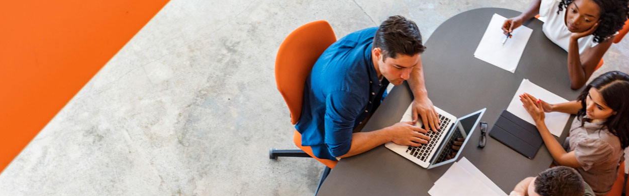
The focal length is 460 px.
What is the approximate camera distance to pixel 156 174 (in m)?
2.90

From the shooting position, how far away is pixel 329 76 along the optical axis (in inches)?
75.1

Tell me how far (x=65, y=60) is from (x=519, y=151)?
6.65ft

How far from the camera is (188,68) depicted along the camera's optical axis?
131 inches

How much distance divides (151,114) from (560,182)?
251 centimetres

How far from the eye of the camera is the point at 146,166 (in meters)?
2.93

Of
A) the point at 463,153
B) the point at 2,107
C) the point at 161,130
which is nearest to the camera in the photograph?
the point at 2,107

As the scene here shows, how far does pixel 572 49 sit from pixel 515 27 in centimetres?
34

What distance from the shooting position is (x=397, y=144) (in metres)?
1.99

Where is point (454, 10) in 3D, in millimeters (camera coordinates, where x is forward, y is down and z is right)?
(3618, -699, 1125)

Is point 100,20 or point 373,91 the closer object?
point 100,20

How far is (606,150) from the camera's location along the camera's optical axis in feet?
6.33

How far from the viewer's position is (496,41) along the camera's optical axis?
7.80 ft

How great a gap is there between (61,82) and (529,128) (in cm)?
210

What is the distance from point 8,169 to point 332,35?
2.30m

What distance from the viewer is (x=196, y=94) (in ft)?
10.6

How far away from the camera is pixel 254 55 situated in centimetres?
340

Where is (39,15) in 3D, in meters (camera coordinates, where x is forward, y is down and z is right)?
(0.31, -0.05, -0.18)

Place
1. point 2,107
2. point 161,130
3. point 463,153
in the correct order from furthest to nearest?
point 161,130 → point 463,153 → point 2,107

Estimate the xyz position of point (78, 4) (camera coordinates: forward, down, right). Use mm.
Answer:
(329, -66, -167)

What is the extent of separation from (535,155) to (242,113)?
1.88 m

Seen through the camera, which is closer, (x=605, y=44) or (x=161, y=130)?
(x=605, y=44)

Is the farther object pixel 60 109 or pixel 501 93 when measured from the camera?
pixel 501 93
